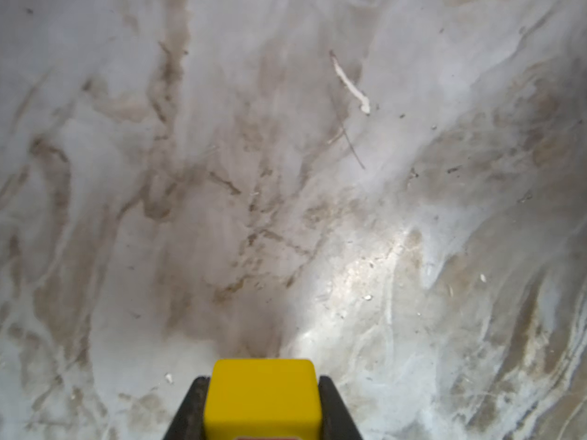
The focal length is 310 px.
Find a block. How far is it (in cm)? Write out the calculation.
Location: (261, 409)
Opposite edges: (204, 421), (321, 421)
Span in the image = 321 − 204 = 117 px
True span ≈ 2.8 cm
Depth = focal length × true span ÷ span in the image = 310 × 2.8 ÷ 117 = 7.4 cm
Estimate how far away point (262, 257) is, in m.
0.104
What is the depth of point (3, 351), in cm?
10.9
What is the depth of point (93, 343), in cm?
10.9
